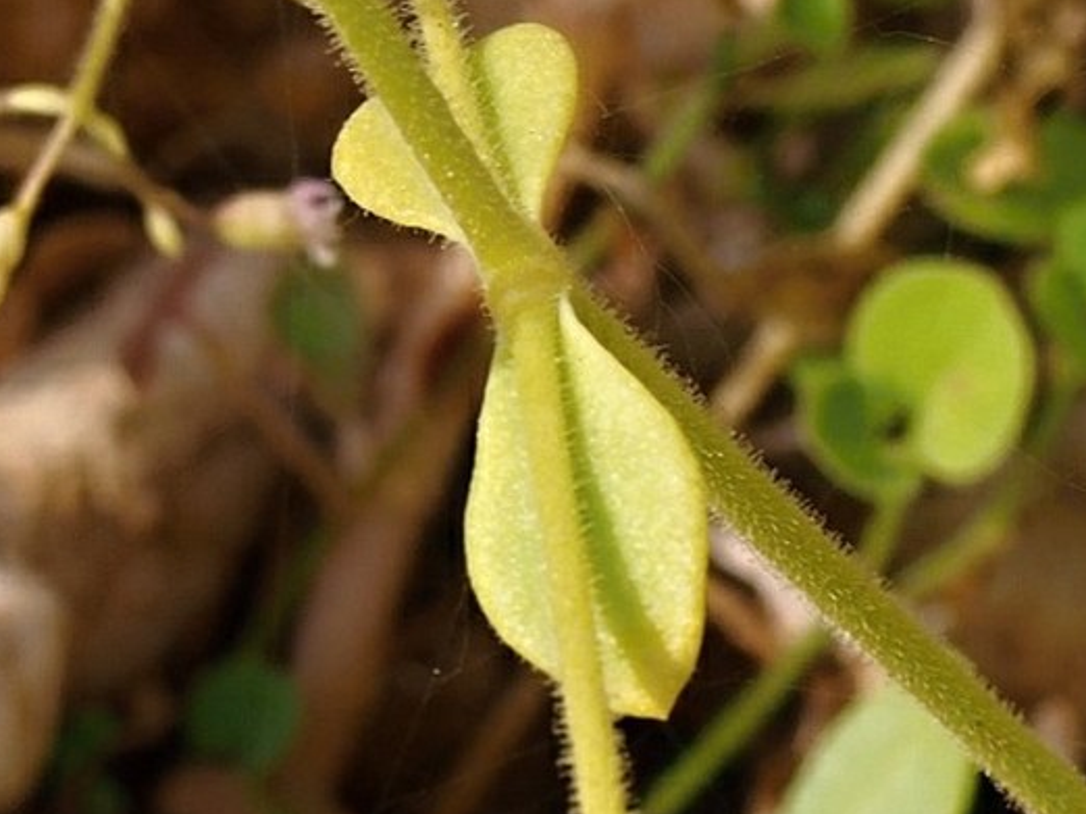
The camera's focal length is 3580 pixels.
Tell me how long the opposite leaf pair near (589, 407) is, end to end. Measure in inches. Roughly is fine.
about 1 in
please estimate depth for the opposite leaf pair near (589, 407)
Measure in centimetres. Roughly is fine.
about 12 cm
